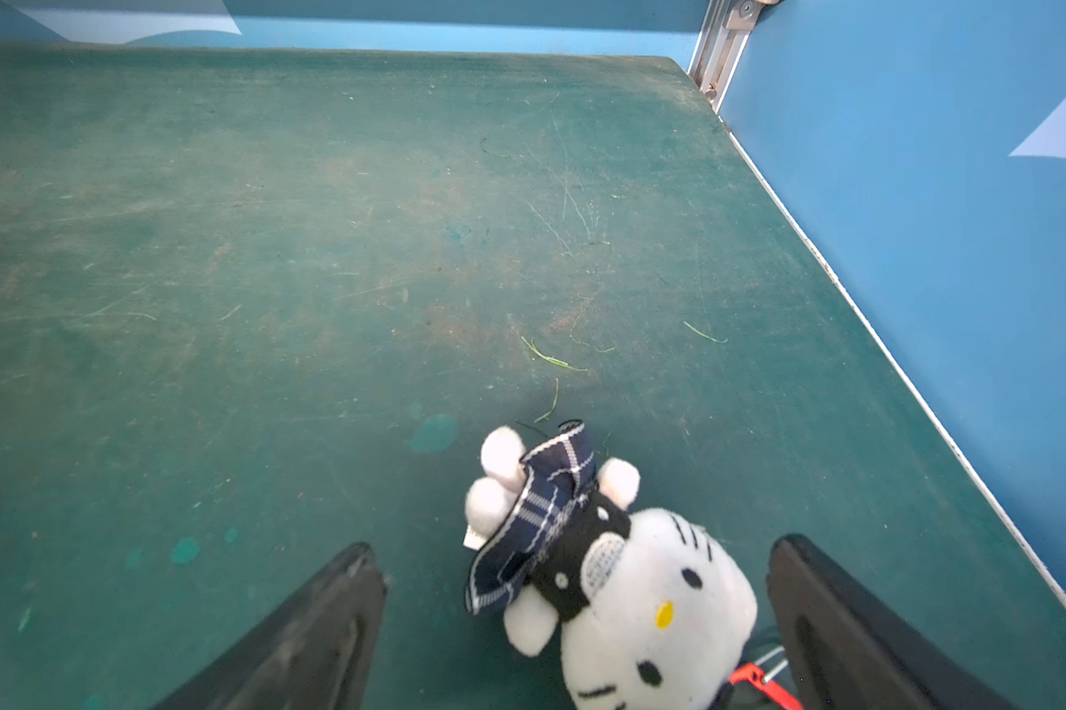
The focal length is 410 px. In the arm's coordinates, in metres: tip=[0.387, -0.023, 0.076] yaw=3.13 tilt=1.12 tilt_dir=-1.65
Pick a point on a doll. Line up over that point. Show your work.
Doll: at (612, 587)
Going straight down, the gripper lands at: (568, 591)
Error right in the image ≈ 0.012 m
Error up in the image ≈ 0.001 m
Image right, in the arm's axes = (cos(yaw), sin(yaw)) = (cos(3.13), sin(3.13)) = (-1.000, 0.012)
Image up, in the arm's axes = (-sin(yaw), cos(yaw)) = (-0.012, -1.000)
Move = error right × image right + error up × image up = 0.012 × (-1.000, 0.012) + 0.001 × (-0.012, -1.000) = (-0.012, -0.001) m
New position = tip + move = (0.387, -0.023) + (-0.012, -0.001) = (0.375, -0.024) m
Distance to move = √((-0.012)² + (-0.001)²) = 0.012 m
Lined up already (within 0.02 m)? 0.012 < 0.02, so yes
